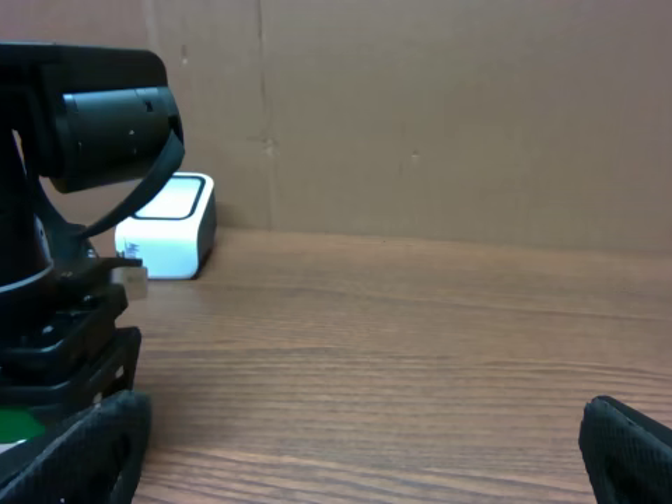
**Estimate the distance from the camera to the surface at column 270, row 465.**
11.8 in

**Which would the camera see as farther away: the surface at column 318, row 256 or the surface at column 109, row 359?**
the surface at column 318, row 256

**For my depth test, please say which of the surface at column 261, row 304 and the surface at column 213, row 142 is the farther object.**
the surface at column 213, row 142

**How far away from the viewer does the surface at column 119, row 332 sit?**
10.4 in

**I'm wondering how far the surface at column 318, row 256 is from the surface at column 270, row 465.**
12.0 in

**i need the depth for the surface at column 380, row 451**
12.1 in

